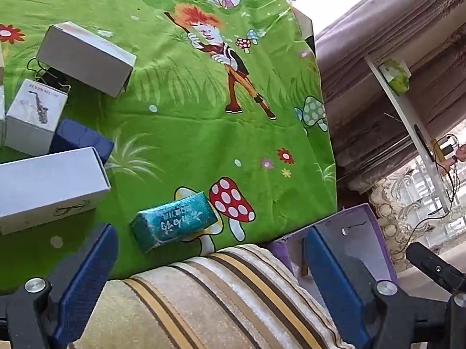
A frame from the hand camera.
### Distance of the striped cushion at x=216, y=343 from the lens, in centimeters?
approx. 14.7 cm

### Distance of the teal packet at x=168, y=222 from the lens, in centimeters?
approx. 22.6 cm

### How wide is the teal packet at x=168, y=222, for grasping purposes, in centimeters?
approx. 3.2 cm

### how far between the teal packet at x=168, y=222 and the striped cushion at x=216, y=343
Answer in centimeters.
approx. 10.4 cm

